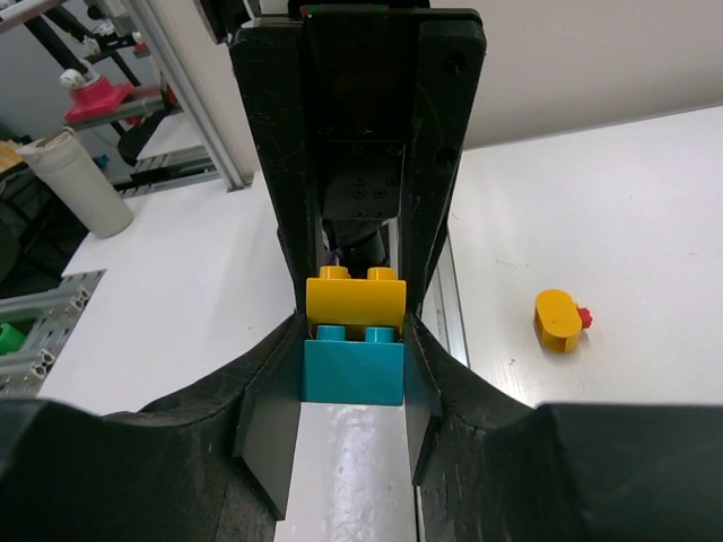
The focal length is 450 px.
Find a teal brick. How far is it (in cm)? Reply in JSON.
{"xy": [345, 372], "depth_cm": 13.4}
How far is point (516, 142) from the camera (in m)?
0.730
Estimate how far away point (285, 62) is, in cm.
14.0
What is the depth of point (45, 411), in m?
0.035
